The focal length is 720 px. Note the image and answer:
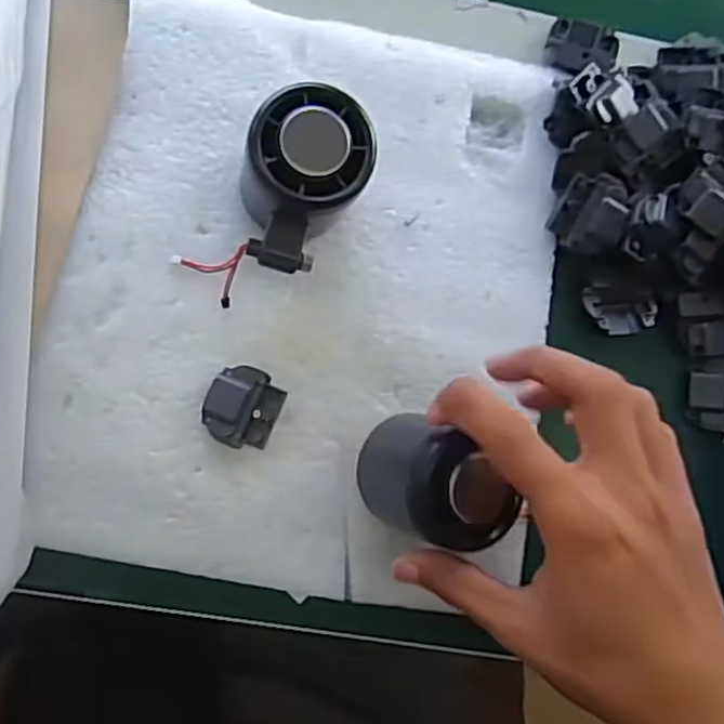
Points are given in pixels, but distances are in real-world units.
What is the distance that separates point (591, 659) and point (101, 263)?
0.868 ft

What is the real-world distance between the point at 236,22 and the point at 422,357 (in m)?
0.192

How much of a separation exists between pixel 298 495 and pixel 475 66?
239 mm

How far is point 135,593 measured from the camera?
33.2 cm

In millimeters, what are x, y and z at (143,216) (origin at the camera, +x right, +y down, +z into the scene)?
(-107, -70, 342)

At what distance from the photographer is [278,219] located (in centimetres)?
32.6

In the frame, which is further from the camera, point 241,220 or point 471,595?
point 241,220

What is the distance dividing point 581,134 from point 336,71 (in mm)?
127

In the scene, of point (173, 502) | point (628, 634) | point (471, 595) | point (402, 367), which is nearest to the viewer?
point (628, 634)

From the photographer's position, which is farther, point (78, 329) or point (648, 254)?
point (648, 254)

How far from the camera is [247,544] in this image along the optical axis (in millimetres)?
338

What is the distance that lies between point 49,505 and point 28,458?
0.93 inches

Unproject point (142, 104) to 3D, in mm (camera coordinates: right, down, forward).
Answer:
(-109, -126, 348)

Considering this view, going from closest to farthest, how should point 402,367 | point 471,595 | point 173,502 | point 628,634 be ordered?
point 628,634 < point 471,595 < point 173,502 < point 402,367

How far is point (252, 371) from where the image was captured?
1.118 ft

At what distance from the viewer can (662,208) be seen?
390mm

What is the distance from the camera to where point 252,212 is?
13.93 inches

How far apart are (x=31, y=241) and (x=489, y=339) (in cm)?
22.7

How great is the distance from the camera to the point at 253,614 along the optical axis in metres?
0.346

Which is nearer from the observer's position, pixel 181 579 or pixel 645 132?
pixel 181 579

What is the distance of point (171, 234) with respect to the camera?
344 millimetres

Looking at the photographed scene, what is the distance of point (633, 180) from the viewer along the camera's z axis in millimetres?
399

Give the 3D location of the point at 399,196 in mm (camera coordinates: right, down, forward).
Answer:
(17, -83, 376)
